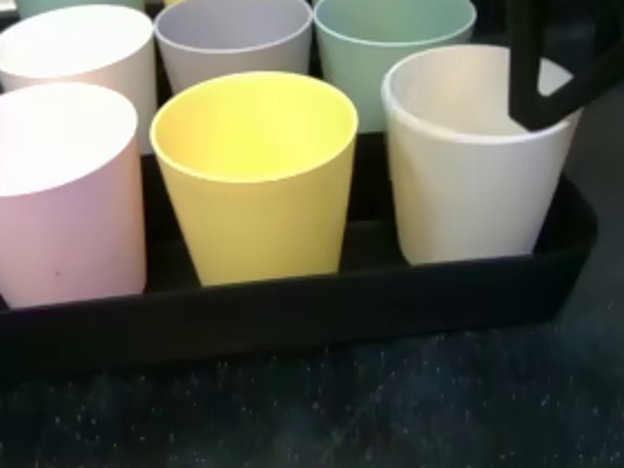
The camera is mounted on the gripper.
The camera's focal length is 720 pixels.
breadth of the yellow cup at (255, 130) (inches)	2.5
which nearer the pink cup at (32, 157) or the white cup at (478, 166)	white cup
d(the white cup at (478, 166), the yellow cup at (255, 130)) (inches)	3.6
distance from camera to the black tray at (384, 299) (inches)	10.7
